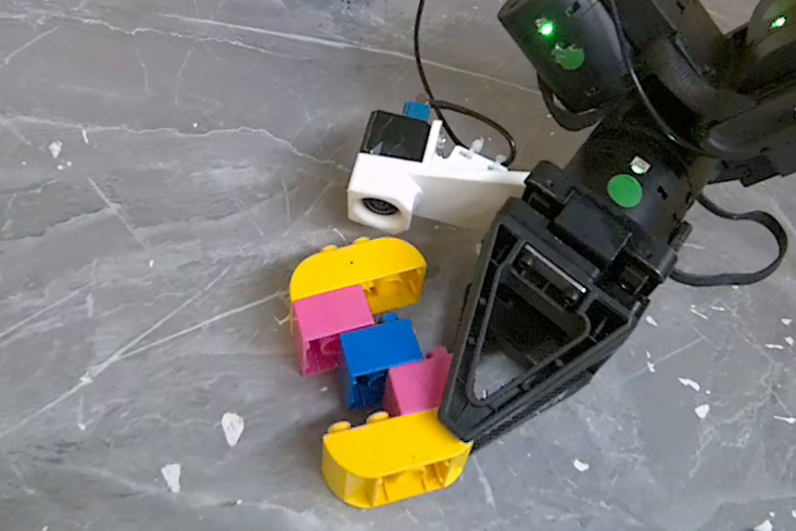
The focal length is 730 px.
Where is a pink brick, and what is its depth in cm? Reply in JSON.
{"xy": [324, 317], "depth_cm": 30.8}
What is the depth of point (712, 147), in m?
0.304
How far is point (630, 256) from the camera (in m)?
0.298
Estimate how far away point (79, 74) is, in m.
0.421
